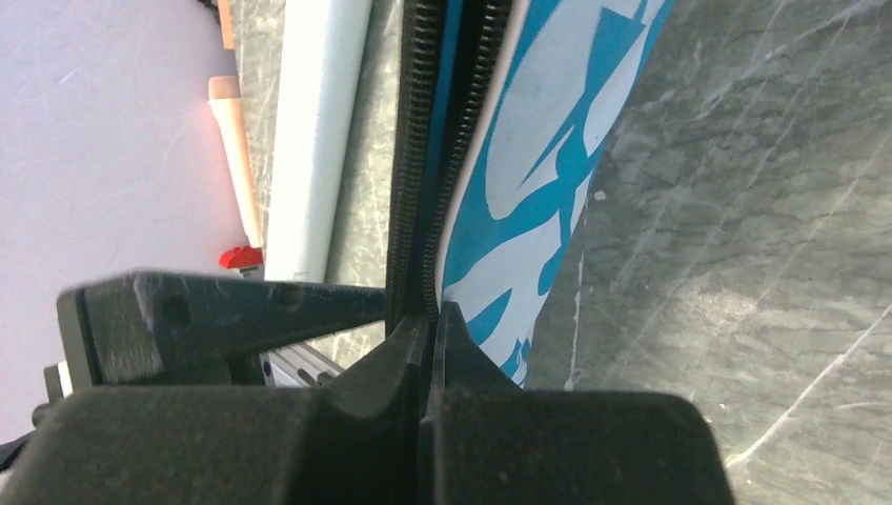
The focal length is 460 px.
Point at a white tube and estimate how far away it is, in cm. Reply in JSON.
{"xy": [326, 23], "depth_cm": 35.1}
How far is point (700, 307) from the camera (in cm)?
24.9
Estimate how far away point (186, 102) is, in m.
0.595
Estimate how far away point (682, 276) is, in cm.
25.3
